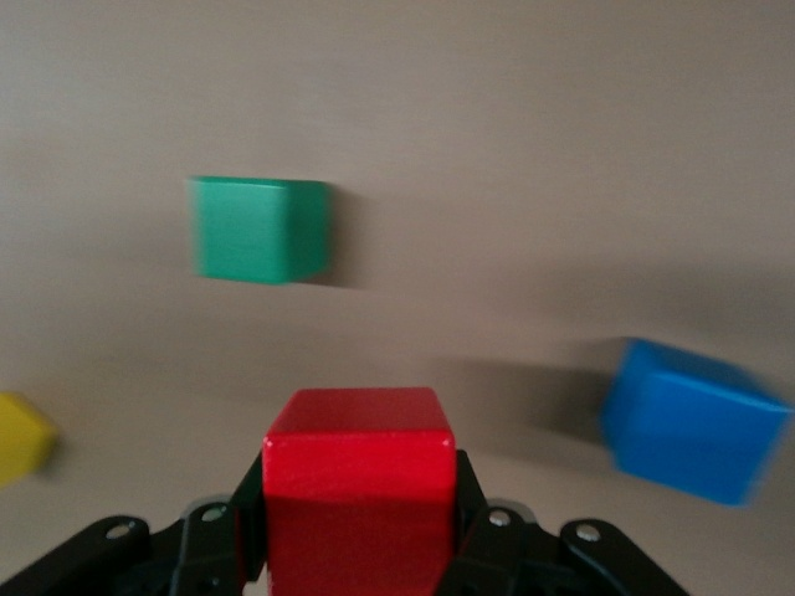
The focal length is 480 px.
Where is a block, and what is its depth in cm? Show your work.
Location: (360, 460)
Endpoints: (265, 491), (454, 491)
Size in the image = 454 - 265 = 189 px
Actual size ≈ 5.1 cm
Distance from the camera = focal length × actual size / size in the image = 480 × 5.1 / 189 = 13.0 cm
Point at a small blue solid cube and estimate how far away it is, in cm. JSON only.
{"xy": [691, 425], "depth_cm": 19.4}
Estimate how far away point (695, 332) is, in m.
0.23
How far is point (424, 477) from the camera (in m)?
0.13
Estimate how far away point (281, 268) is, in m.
0.22
